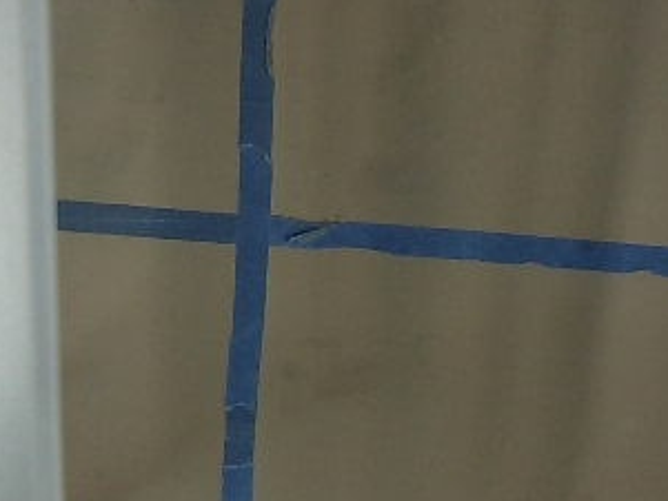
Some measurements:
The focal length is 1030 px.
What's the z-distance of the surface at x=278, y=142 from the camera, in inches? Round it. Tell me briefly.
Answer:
The surface at x=278, y=142 sits 12in from the camera.
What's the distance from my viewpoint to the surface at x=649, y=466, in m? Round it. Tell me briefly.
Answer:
The depth of the surface at x=649, y=466 is 0.34m.
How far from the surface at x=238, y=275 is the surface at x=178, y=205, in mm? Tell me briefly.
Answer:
From the surface at x=178, y=205 to the surface at x=238, y=275 it is 29mm.
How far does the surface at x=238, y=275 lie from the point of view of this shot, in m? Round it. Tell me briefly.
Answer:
The distance from the camera to the surface at x=238, y=275 is 0.32m.
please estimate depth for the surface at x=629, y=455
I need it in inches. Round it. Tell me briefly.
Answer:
From the viewpoint of this photo, the surface at x=629, y=455 is 13in away.
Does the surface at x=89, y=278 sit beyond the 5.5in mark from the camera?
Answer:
yes
